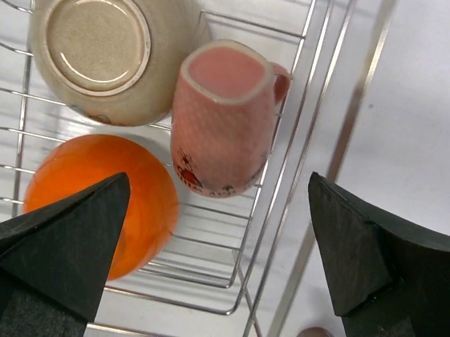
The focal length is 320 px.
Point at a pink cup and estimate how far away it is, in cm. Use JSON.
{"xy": [222, 117], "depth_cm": 15.8}
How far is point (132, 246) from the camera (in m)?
0.213
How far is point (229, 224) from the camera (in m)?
0.293
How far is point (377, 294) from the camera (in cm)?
8.1
